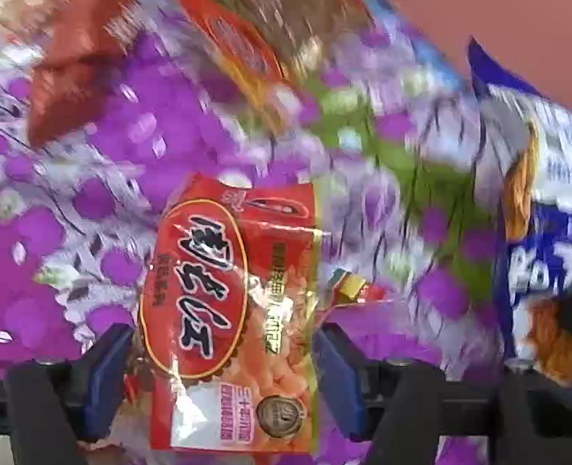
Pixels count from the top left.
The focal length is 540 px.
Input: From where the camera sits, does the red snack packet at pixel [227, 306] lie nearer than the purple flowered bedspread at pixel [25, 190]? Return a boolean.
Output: true
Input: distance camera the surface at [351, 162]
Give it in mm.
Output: 257 millimeters
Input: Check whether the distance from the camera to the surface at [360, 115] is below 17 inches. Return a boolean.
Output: true
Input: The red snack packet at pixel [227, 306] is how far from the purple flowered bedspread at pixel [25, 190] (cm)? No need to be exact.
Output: 14 centimeters
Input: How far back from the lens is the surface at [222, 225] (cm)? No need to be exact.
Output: 16 centimeters
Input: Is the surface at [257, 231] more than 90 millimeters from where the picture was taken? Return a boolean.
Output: true
